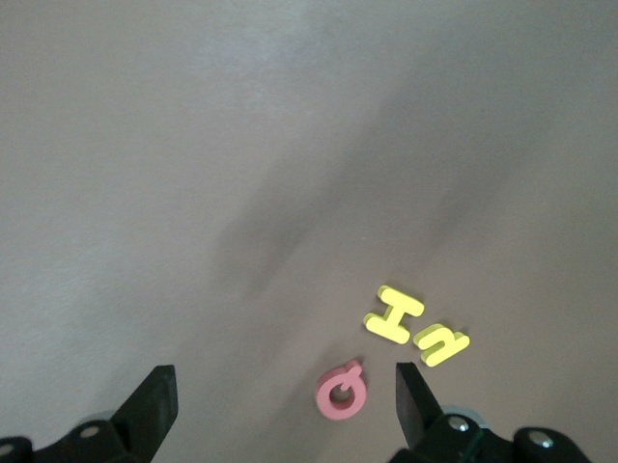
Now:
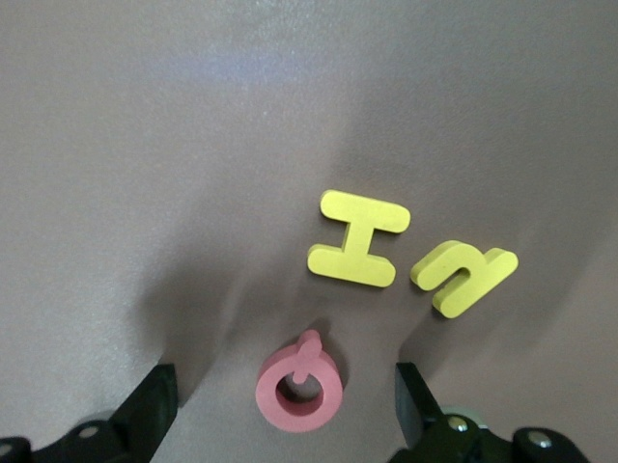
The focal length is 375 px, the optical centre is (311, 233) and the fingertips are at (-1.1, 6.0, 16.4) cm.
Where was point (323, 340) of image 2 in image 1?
[362, 367]
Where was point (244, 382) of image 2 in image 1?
[308, 386]
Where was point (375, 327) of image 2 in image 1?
[390, 364]
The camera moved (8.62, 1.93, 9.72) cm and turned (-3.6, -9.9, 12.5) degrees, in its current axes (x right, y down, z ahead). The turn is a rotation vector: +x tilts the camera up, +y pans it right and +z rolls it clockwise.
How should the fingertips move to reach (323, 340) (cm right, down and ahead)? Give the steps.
In image 1: (362, 367)
Lens distortion: small
With the camera's turn undone = (362, 367) rotated by (3.6, 9.9, -12.5) degrees = (455, 325)
Shift in x = 455 - 323 = 132 px
Pixels from centre = 455 - 311 = 144 px
Depth = (focal length * move right - pixels from centre * move ahead) / shift = (375 * 8.62 - 144 * 9.72) / 132 = (3232.5 - 1399.68) / 132 = 1832.82 / 132 = 13.9 cm
Right of the camera = (x - centre x) * depth / focal length = (323 - 311) * 13.9 / 375 = 0.4 cm
Down from the camera = (y - centre y) * depth / focal length = (340 - 233) * 13.9 / 375 = 4.0 cm
From the fingertips = (right, down, depth) - fingertips = (0.4, 4.0, 13.9) - (-1.1, 6.0, 16.4) = (1.5, -2.0, -2.5) cm
Between the fingers? no
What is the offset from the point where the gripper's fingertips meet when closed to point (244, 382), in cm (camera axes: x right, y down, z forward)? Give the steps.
In image 1: (308, 386)
Lens distortion: small
With the camera's turn undone = (308, 386) rotated by (3.6, 9.9, -12.5) degrees = (403, 352)
Shift in x = 403 - 244 = 159 px
Pixels from centre = 403 - 311 = 92 px
Depth = (focal length * move right - pixels from centre * move ahead) / shift = (375 * 8.62 - 92 * 9.72) / 159 = (3232.5 - 894.24) / 159 = 2338.26 / 159 = 14.7 cm
Right of the camera = (x - centre x) * depth / focal length = (244 - 311) * 14.7 / 375 = -2.6 cm
Down from the camera = (y - centre y) * depth / focal length = (382 - 233) * 14.7 / 375 = 5.8 cm
From the fingertips = (right, down, depth) - fingertips = (-2.6, 5.8, 14.7) - (-1.1, 6.0, 16.4) = (-1.5, -0.2, -1.7) cm
Between the fingers? yes
